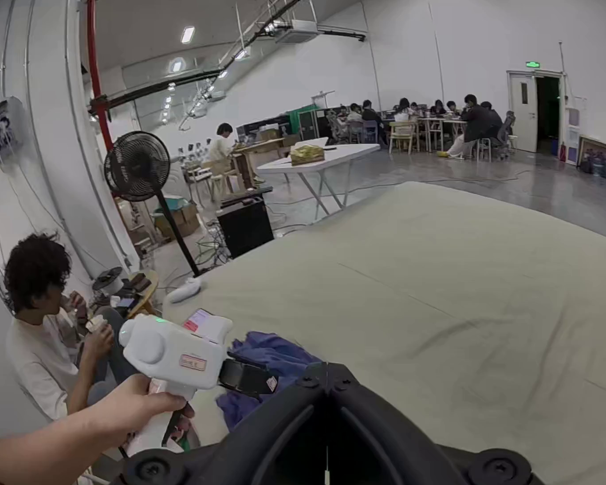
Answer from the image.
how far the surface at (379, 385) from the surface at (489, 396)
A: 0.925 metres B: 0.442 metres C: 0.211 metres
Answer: C
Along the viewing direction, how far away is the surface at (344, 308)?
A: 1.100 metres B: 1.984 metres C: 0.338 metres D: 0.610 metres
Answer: D
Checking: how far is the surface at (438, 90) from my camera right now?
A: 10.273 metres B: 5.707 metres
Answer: B
